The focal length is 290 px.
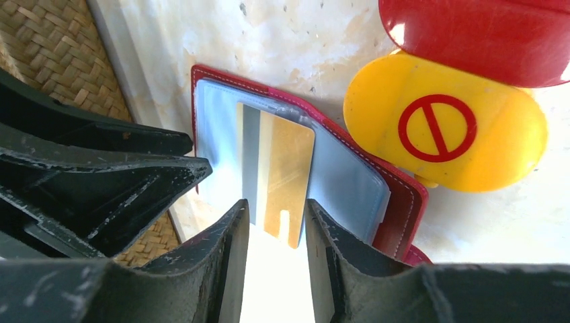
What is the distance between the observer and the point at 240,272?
0.367 ft

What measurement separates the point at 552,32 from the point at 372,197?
0.08 metres

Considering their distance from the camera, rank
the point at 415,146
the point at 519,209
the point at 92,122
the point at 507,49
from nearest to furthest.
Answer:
the point at 507,49 → the point at 415,146 → the point at 519,209 → the point at 92,122

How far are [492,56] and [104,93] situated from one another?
24.3 centimetres

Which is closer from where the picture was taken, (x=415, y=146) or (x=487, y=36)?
(x=487, y=36)

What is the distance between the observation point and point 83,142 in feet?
0.56

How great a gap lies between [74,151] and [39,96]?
1.98 inches

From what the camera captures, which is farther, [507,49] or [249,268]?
[249,268]

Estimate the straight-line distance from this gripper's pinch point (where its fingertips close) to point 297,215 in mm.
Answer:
30

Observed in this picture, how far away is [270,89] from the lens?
0.16 metres

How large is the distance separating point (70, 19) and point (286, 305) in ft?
0.89

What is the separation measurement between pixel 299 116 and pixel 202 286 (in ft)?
0.34

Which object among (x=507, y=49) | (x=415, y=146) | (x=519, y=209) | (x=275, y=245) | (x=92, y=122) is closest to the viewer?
(x=507, y=49)

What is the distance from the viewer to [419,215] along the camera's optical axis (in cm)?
12.3

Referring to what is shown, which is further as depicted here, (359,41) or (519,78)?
(359,41)

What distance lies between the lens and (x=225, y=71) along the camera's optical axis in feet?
0.57

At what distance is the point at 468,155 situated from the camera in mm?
94

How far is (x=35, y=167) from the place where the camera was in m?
0.12

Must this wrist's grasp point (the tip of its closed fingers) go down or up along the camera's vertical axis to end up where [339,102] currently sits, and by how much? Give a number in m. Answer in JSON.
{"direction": "up", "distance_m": 0.051}

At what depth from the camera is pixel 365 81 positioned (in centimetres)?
10.3

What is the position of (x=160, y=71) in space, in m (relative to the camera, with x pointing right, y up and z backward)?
(-0.088, 0.065, -0.205)

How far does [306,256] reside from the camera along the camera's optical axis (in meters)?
0.21

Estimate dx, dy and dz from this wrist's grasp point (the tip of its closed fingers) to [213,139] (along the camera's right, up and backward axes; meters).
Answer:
(-0.043, 0.036, -0.041)

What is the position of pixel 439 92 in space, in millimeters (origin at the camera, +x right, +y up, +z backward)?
(49, 22, -91)

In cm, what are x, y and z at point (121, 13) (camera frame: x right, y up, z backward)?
(-11.5, 10.5, -20.1)

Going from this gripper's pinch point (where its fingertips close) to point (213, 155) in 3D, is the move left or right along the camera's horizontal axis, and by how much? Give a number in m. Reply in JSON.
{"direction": "left", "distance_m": 0.045}

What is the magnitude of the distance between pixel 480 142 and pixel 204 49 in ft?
0.50
